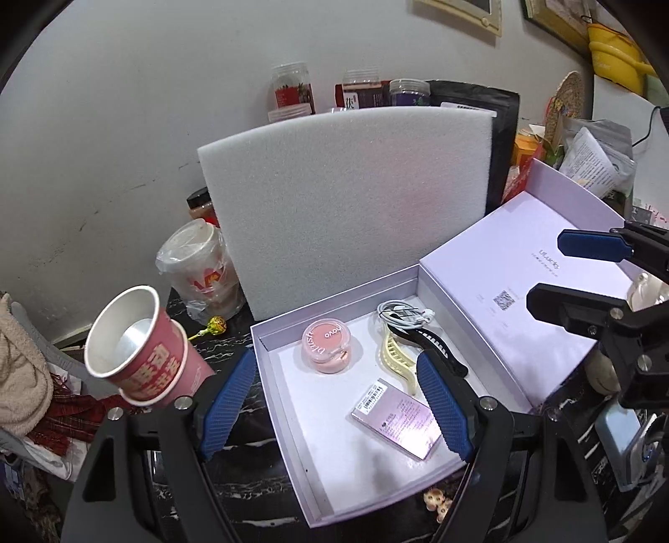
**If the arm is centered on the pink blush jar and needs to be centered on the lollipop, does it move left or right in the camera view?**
Left.

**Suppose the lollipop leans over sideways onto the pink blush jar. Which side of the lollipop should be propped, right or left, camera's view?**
Right.

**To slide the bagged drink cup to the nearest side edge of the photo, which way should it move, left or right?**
Left.

